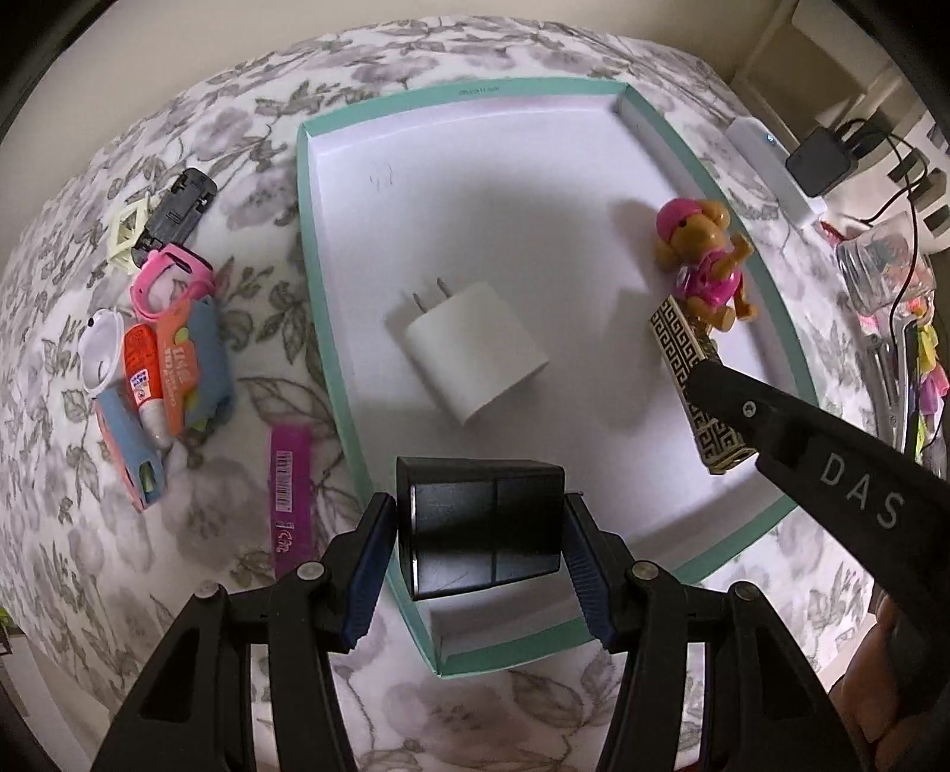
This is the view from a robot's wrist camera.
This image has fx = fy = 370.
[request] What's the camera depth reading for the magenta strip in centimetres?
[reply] 13.6
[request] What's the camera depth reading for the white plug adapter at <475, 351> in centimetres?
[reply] 12.9
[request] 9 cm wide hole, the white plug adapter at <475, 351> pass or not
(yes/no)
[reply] yes
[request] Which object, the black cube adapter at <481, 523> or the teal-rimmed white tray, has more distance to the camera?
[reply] teal-rimmed white tray
